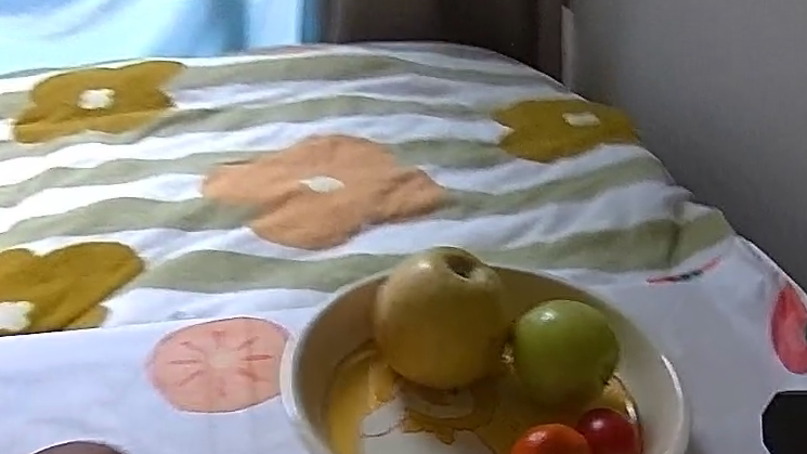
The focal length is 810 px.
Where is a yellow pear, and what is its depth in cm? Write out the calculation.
Position in the image: (441, 311)
Edges: (428, 388), (456, 249)
Size in the image = sqrt((456 - 428)^2 + (388 - 249)^2) = 142 px
Real size ≈ 7.3 cm
Depth = focal length * real size / size in the image = 810 * 7.3 / 142 = 41.6 cm
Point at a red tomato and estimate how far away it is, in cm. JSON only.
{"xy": [609, 439], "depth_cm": 35.2}
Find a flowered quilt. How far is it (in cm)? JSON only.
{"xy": [94, 197], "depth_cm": 98.9}
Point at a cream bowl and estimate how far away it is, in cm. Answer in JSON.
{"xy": [663, 448], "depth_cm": 35.2}
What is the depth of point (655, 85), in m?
1.23
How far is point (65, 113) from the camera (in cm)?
120.8
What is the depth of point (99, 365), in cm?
45.1
